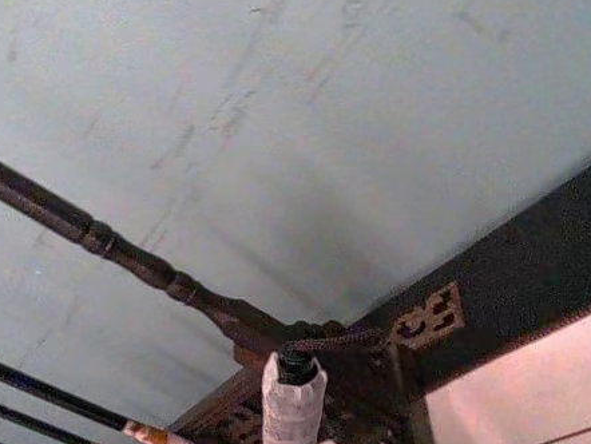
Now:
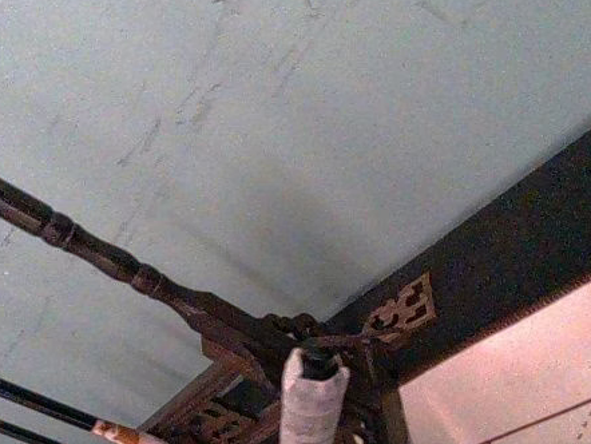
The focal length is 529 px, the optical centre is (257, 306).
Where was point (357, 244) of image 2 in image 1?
[385, 250]
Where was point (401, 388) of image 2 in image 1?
[428, 396]
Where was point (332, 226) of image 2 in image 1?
[360, 232]
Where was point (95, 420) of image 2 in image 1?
[126, 421]
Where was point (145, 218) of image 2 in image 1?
[175, 221]
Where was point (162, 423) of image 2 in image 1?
[190, 424]
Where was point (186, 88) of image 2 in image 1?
[221, 96]
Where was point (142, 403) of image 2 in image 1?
[171, 404]
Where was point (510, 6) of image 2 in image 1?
[549, 16]
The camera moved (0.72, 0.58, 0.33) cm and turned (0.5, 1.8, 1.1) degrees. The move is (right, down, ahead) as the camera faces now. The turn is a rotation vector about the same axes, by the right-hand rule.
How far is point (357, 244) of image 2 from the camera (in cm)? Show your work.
Match in image 1: (385, 250)
Lens distortion: small
Without the rotation = (385, 250) rotated by (-0.5, -1.8, -1.1) degrees = (366, 253)
Disparity in x = 366 - 357 = 9 px, too small to triangulate
Depth ~ 35.4 cm
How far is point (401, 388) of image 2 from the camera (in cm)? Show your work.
Match in image 1: (428, 396)
Lens distortion: small
Without the rotation = (428, 396) rotated by (-0.5, -1.8, -1.1) degrees = (412, 397)
Disparity in x = 412 - 401 = 11 px
Pixels from centre = 412 - 257 = 155 px
Depth = (focal length * move right - pixels from centre * move ahead) / disparity = (529 * 0.72 - 155 * 0.33) / 11 = (380.88 - 51.15) / 11 = 329.73 / 11 = 30.0 cm
